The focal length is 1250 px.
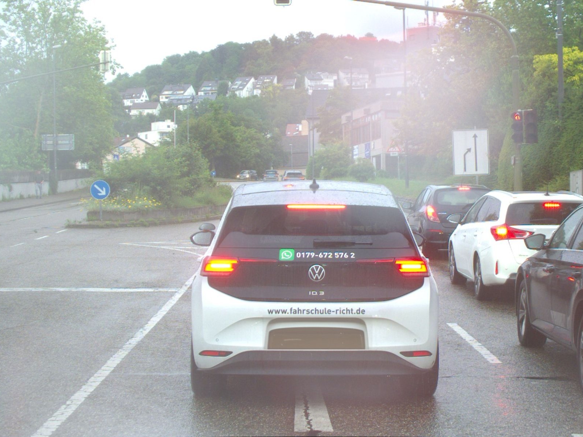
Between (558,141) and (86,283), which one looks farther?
(558,141)

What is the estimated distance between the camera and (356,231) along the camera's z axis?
8.32 metres

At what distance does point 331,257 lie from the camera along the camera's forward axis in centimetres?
841

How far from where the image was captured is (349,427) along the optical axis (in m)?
8.19

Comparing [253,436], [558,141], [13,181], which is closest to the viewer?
[253,436]

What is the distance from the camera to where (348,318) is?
8.27 metres

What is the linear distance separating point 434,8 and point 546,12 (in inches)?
967

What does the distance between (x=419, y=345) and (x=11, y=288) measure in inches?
417

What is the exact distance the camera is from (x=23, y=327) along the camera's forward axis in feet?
44.0

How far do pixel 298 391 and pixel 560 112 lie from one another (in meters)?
28.3

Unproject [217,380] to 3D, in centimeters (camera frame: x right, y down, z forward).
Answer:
(-49, 107, 826)

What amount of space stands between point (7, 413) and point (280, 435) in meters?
1.84

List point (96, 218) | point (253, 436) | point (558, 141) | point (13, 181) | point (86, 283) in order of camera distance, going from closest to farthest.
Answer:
point (253, 436), point (86, 283), point (558, 141), point (96, 218), point (13, 181)

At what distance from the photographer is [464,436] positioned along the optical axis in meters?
7.92

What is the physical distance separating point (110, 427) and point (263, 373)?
1.14m

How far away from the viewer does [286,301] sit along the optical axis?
27.3 feet

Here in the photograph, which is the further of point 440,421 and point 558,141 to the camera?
point 558,141

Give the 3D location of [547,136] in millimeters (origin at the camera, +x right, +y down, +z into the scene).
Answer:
(6472, -2064, 31448)

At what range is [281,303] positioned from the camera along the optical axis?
329 inches

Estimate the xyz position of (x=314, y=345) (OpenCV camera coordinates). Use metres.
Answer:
(0.15, 0.83, 8.25)

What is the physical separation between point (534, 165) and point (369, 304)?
28.2 meters

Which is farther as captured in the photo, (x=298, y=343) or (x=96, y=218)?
(x=96, y=218)

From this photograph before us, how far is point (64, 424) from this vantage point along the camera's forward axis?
26.4ft
